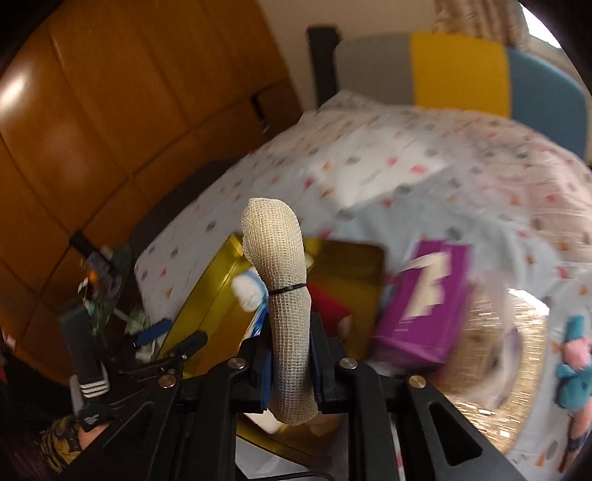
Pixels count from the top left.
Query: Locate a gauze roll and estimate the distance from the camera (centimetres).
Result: x=283, y=296, 9 centimeters
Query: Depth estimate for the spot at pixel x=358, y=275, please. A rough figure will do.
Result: Roughly 33 centimeters from the viewpoint.
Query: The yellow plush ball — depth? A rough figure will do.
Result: I can't answer that: there isn't a yellow plush ball in the photo.
